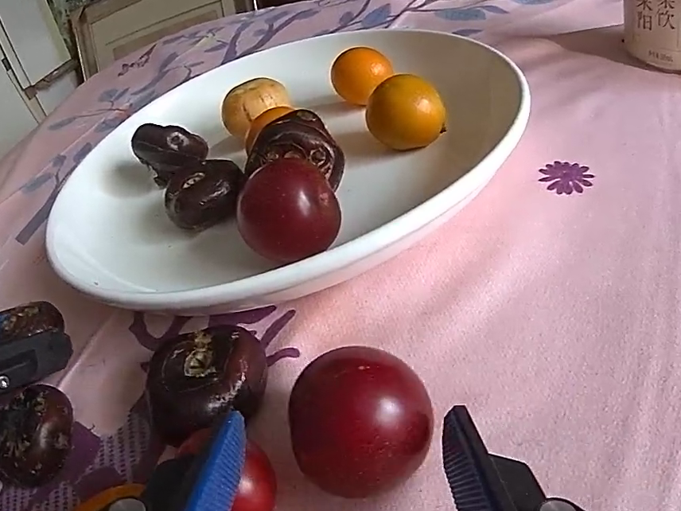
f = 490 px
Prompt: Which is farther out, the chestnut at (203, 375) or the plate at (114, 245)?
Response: The more distant is the plate.

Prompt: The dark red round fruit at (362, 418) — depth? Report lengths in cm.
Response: It's 11.5 cm away.

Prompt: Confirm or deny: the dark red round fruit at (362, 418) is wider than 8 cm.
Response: no

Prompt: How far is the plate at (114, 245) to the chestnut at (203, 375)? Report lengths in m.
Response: It's about 0.120 m.

